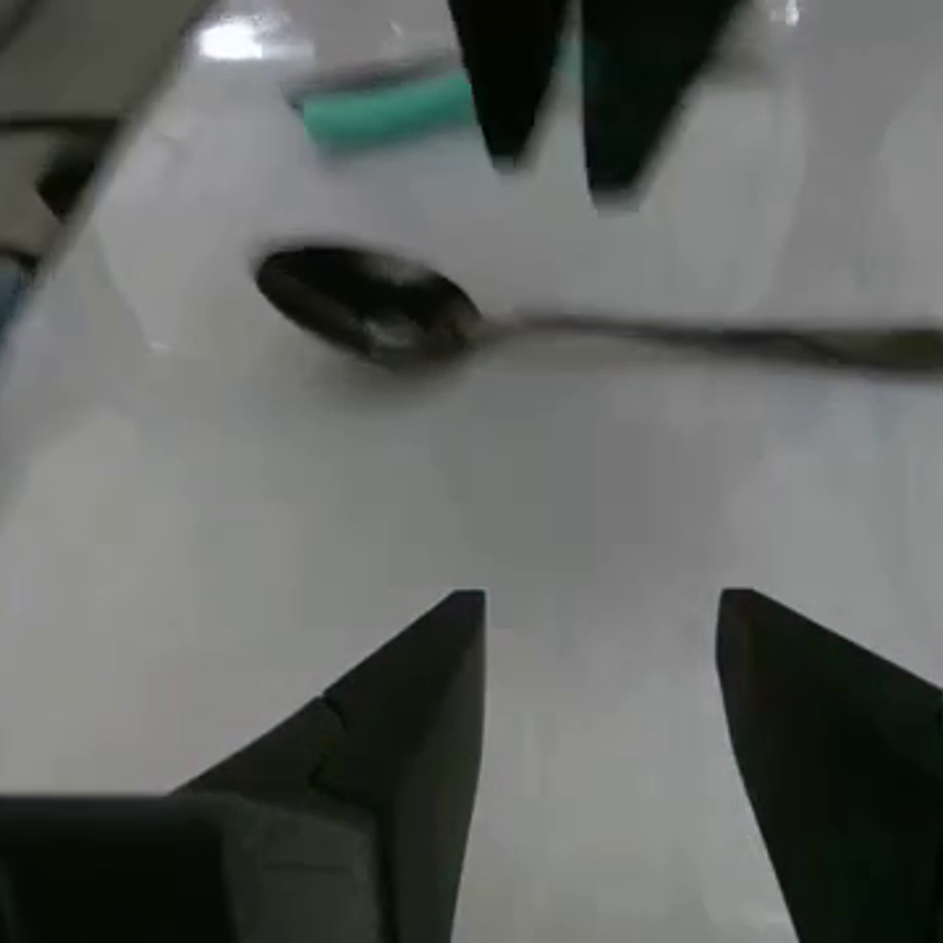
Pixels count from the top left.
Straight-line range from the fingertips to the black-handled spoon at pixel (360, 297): 158mm.
